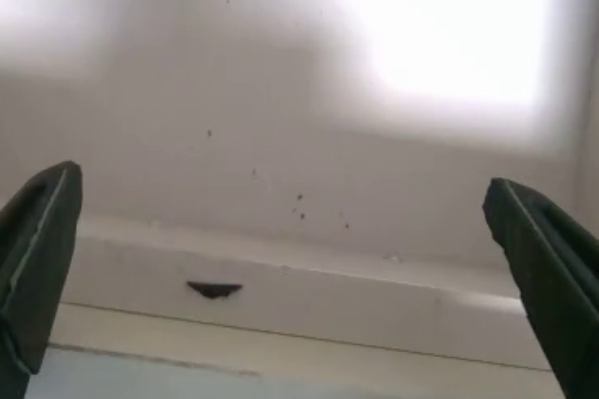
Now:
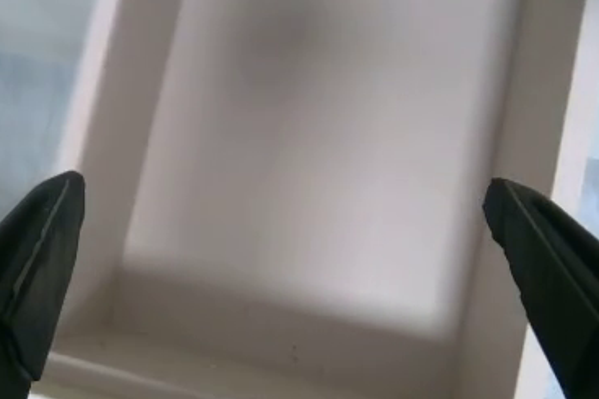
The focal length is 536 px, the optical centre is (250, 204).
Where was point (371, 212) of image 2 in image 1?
[379, 130]
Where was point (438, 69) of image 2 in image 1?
out of view
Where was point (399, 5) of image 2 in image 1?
out of view
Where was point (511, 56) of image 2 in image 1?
out of view
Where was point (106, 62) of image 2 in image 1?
out of view
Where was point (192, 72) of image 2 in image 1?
out of view
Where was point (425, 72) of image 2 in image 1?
out of view
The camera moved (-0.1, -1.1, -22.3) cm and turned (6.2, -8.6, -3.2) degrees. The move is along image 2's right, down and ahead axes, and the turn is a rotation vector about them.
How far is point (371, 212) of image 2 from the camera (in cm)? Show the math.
Same point in image 1: (379, 130)
Lens distortion: small
Without the rotation = (379, 130) rotated by (-6.2, 8.6, 3.2) degrees = (469, 196)
Shift in x = 469 − 371 = 98 px
Pixels from centre = 469 − 250 = 219 px
Depth = (focal length × move right − pixels from centre × move ahead) ÷ shift = (536 × (-0.1) − 219 × (-22.3)) ÷ 98 = (-53.6 − (-4883.7)) ÷ 98 = 4830.1 ÷ 98 = 49.3 cm
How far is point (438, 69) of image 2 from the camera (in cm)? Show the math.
Same point in image 1: out of view, so can't triangulate
Estimated depth ≈ 48.8 cm
